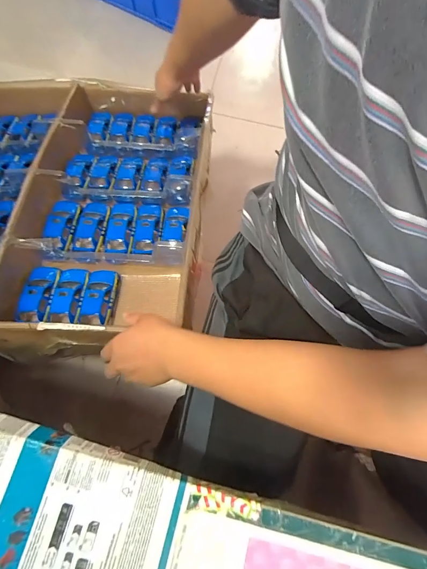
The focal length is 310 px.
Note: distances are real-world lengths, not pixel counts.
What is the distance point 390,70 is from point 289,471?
0.391 meters

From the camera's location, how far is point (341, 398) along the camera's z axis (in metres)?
0.254

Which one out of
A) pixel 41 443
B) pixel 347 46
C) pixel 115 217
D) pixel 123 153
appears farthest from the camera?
pixel 123 153

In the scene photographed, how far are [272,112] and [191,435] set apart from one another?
122.0 centimetres

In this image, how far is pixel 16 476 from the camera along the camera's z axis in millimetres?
276

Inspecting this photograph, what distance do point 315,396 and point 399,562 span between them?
151 mm

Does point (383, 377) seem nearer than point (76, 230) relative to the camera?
Yes

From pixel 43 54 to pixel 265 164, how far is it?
1.383 metres

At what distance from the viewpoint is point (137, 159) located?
73.3 cm

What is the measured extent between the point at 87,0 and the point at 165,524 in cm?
213.9

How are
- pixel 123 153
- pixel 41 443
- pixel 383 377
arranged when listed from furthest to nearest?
pixel 123 153 → pixel 41 443 → pixel 383 377

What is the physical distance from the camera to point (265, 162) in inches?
45.41

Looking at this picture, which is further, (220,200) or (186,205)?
(220,200)

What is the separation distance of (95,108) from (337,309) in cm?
81.7

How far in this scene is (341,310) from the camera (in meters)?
0.319

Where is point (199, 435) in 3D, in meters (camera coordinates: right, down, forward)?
(-0.018, 0.189, 0.390)

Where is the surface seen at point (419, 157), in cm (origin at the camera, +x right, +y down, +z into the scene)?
(11.8, -7.3, 17.8)

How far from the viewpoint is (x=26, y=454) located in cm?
28.0

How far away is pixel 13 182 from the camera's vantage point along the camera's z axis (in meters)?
0.696

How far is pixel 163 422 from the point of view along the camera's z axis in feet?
3.335

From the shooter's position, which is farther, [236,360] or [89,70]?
[89,70]

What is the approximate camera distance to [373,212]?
0.230 meters

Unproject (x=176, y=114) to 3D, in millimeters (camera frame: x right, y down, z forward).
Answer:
(-93, -426, 780)
